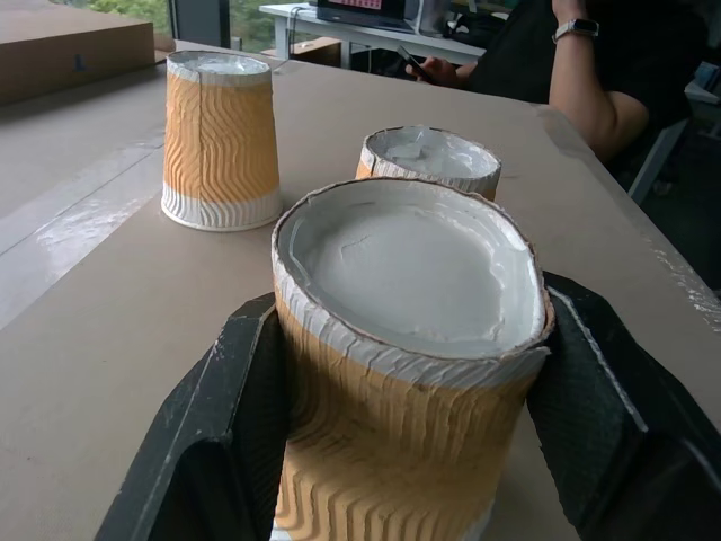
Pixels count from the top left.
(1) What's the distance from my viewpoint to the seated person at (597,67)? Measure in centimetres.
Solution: 73.6 centimetres.
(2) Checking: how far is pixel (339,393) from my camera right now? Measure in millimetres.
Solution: 73 millimetres.
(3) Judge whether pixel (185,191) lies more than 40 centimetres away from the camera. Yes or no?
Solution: No.
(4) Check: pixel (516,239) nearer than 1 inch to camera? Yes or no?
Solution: No.
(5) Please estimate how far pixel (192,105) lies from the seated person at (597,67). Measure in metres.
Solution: 0.752 metres.
